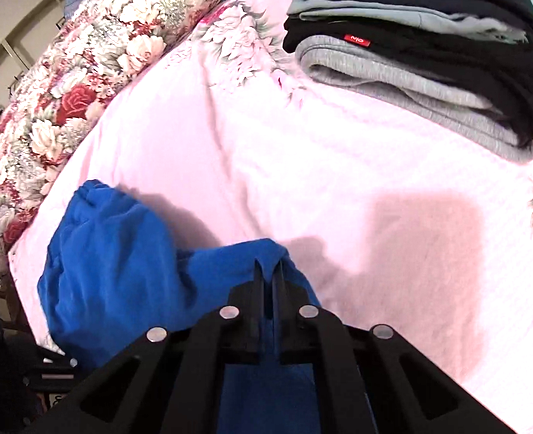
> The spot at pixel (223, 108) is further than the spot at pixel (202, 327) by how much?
Around 16 cm
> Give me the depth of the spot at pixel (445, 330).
Around 11 cm
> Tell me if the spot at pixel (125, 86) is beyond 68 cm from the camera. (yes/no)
No
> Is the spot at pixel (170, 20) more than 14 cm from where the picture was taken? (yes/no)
Yes
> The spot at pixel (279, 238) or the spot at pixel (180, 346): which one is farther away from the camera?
The spot at pixel (279, 238)
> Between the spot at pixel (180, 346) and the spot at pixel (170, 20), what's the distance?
Around 46 cm
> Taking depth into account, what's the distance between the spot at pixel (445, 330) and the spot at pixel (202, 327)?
Around 16 cm
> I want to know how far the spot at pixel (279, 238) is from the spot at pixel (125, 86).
Around 37 cm
